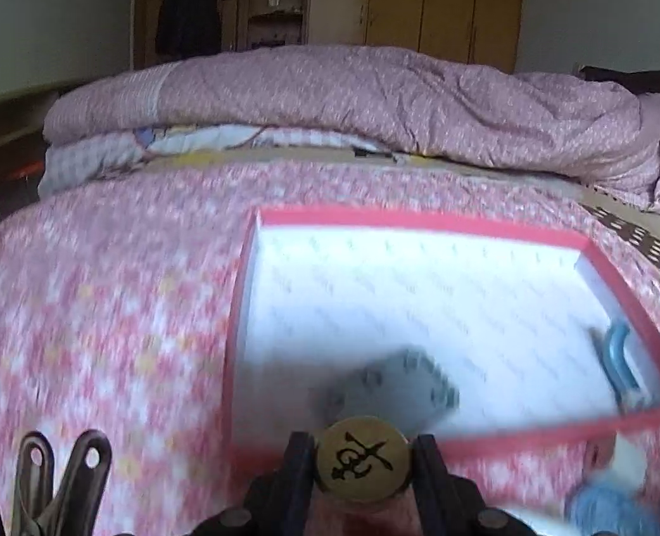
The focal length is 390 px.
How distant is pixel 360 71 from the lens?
0.74 meters

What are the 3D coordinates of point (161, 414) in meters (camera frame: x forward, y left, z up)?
(0.171, 0.086, -0.069)

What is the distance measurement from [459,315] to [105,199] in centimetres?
42.9

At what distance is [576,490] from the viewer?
0.14 meters

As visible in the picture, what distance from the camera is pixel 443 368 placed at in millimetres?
202

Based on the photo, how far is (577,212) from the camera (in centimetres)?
48.5

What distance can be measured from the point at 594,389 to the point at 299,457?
204 millimetres

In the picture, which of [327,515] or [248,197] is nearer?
[327,515]

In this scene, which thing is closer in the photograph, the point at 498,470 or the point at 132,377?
the point at 498,470

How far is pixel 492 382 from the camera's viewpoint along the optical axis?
19.6 cm

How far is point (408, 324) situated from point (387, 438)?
0.407 ft

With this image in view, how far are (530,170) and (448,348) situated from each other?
2.264 ft

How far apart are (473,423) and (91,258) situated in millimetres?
288

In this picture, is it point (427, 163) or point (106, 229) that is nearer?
point (106, 229)

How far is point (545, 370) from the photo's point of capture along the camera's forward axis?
0.675ft

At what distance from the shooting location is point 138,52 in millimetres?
2696

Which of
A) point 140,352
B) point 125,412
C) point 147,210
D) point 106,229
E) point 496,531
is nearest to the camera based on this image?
point 496,531

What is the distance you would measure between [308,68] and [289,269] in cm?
62.1

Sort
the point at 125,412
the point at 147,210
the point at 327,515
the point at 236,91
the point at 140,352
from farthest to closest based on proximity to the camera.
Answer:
the point at 236,91
the point at 147,210
the point at 140,352
the point at 125,412
the point at 327,515

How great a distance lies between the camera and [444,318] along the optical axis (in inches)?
9.20

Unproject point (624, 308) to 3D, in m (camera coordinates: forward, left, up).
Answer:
(0.236, -0.226, -0.020)

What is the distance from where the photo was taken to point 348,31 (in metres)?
2.44

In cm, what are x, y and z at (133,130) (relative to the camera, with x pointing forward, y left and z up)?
(67.8, 39.2, 29.3)
